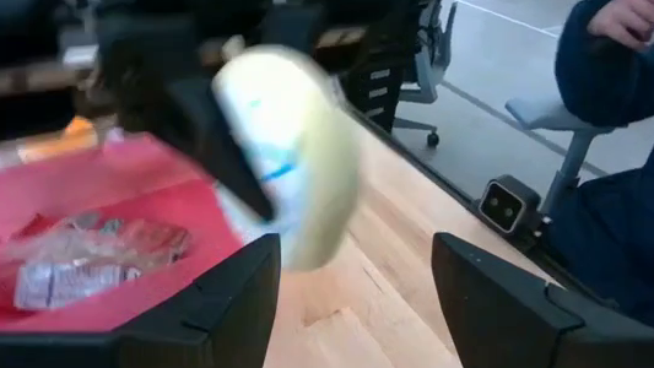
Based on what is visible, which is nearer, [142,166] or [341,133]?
[341,133]

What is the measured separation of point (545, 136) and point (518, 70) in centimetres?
89.7

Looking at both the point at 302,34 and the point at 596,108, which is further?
the point at 596,108

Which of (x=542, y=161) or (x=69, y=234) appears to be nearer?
(x=69, y=234)

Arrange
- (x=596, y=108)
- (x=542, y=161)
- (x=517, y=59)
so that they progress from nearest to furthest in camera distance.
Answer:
1. (x=596, y=108)
2. (x=542, y=161)
3. (x=517, y=59)

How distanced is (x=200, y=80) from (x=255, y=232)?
2.32 inches

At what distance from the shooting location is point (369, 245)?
0.398 m

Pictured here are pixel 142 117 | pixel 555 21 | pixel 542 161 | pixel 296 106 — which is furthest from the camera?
pixel 555 21

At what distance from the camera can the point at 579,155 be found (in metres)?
0.868

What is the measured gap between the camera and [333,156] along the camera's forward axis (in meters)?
0.122

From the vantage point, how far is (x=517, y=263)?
1.282 ft

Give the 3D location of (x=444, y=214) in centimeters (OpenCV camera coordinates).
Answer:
(12.9, 3.3, 43.9)

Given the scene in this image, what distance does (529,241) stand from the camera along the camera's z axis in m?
0.401

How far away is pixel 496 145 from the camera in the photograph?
6.838ft

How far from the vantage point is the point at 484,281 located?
8.1cm

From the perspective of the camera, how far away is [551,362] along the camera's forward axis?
0.062 metres

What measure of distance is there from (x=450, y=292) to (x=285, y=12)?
12.2 cm

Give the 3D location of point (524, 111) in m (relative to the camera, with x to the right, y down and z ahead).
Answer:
(0.399, -0.148, 0.802)

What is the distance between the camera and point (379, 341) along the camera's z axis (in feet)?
1.044

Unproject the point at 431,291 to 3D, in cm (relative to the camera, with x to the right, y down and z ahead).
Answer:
(9.4, 9.6, 35.9)

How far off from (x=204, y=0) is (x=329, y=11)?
0.206ft

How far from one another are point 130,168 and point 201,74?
0.319 m

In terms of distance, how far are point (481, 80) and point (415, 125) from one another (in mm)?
926
